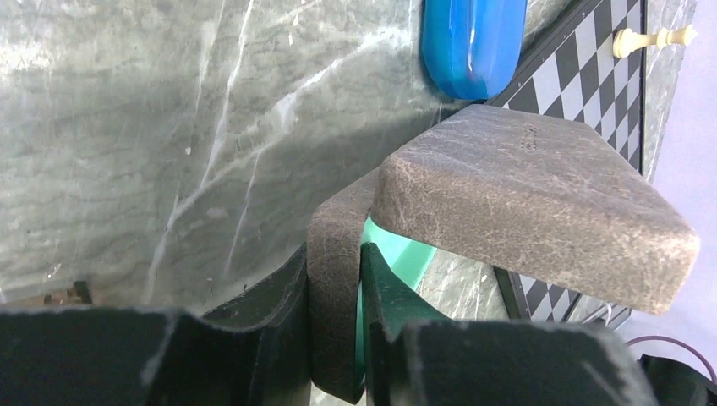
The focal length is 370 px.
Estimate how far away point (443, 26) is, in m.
0.197
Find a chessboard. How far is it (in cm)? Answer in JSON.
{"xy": [578, 85], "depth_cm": 31.2}
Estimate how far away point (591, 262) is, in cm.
7.4
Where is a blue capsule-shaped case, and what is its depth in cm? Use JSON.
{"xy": [471, 35], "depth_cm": 19.3}
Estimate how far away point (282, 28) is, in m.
0.161
